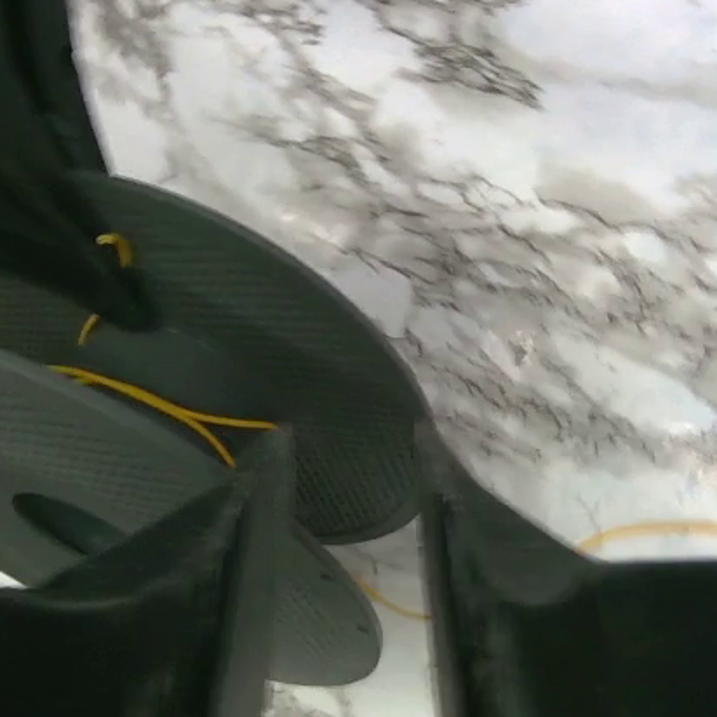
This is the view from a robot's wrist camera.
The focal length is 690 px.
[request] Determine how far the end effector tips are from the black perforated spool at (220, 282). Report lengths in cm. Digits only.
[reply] 7.3
